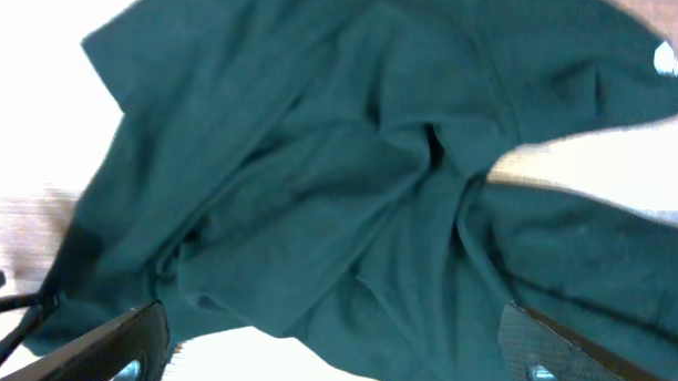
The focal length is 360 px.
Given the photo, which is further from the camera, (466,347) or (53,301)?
(53,301)

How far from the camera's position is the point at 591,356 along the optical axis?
0.212 ft

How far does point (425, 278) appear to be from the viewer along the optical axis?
0.270 m

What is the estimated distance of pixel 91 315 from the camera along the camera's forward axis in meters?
0.311

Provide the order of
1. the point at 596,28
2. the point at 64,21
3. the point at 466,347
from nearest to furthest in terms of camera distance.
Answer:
the point at 596,28
the point at 466,347
the point at 64,21

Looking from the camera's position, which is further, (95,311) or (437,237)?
(95,311)

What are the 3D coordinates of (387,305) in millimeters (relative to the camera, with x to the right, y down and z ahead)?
(37, 87, 274)

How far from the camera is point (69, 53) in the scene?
304 mm

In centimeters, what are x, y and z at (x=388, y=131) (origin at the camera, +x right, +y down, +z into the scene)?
(3.6, -4.3, 26.1)

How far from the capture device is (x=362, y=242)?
0.271 meters

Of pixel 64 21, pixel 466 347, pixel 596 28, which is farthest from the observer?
pixel 64 21

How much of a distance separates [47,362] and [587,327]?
0.301 meters

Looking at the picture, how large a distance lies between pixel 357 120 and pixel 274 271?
13.2 centimetres

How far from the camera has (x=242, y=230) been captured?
290mm

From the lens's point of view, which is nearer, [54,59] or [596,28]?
[596,28]

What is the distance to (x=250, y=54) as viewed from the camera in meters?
0.274

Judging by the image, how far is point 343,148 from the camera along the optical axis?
0.269m

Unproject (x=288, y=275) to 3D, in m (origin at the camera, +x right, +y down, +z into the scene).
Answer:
(-0.039, 0.065, 0.278)

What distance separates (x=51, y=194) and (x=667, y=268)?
0.492 metres

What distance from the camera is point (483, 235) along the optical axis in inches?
10.14

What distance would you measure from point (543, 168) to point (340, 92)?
0.152 meters

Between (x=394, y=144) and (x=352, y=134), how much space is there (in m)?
0.032

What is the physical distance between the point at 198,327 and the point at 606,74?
1.180ft
